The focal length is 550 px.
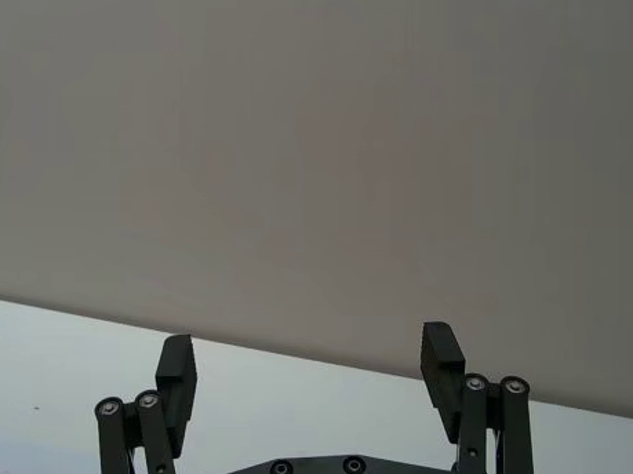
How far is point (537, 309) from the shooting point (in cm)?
40.0

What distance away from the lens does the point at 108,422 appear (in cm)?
13.5

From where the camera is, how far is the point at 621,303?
0.38 meters

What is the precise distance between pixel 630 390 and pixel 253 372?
284mm

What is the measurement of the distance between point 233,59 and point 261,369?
246 mm

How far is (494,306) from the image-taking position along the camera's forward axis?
1.336ft

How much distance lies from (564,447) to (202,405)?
0.26 m

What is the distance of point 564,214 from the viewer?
0.36 meters

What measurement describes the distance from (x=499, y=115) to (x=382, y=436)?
235 millimetres

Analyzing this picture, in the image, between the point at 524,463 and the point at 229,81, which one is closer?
the point at 524,463

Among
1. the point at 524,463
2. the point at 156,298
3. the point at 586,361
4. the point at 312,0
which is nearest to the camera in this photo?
the point at 524,463

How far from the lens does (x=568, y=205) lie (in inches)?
14.22

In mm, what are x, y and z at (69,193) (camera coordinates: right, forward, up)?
(-211, 453, 37)

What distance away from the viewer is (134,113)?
40.5 centimetres

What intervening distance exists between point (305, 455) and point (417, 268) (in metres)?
0.15

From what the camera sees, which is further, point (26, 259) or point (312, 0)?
point (26, 259)

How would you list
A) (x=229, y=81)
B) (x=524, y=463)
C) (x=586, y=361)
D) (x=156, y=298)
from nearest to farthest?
1. (x=524, y=463)
2. (x=229, y=81)
3. (x=586, y=361)
4. (x=156, y=298)

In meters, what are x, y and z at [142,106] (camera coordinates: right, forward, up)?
(-0.131, 0.400, 0.099)

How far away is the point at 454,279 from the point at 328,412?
13.6 centimetres

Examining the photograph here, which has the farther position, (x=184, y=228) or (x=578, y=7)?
(x=184, y=228)

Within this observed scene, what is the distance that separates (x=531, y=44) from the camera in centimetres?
32.2

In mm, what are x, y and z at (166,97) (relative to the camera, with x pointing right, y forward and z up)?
(-111, 392, 104)

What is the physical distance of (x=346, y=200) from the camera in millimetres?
396
